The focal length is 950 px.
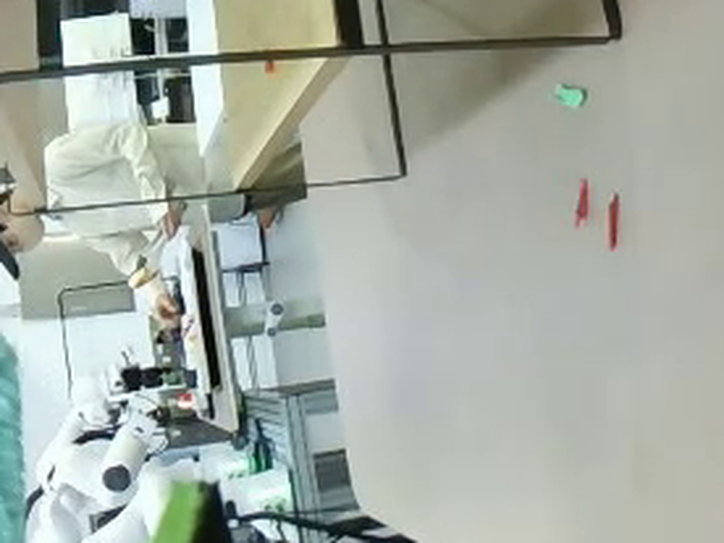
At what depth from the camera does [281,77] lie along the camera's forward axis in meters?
0.57

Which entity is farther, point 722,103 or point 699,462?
point 699,462

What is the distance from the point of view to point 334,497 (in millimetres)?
2498

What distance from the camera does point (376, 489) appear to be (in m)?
1.13

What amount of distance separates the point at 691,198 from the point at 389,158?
1.596 feet

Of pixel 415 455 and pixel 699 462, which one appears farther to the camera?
pixel 415 455

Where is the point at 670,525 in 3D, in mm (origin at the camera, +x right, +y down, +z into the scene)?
(173, 148, 506)

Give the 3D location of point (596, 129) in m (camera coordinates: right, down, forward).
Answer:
(0.136, -0.082, 0.531)

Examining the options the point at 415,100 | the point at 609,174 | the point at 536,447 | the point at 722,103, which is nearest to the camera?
the point at 722,103

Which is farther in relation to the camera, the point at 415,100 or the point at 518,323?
the point at 415,100

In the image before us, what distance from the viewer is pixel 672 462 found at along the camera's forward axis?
19.54 inches

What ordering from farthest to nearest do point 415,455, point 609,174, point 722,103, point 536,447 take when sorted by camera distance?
point 415,455
point 536,447
point 609,174
point 722,103

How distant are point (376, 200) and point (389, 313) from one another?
0.385ft

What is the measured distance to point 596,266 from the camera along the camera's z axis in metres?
0.55

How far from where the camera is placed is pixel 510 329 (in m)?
0.68

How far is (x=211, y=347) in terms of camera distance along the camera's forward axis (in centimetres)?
249.7

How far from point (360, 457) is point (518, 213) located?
0.59 metres

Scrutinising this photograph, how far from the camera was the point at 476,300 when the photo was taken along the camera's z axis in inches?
29.28

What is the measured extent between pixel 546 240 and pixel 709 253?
176 millimetres

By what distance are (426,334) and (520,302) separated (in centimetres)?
21.1

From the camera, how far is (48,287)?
18.167ft

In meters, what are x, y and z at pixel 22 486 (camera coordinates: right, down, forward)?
(-0.303, 0.194, 0.791)

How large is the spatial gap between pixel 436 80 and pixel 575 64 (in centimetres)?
23.2
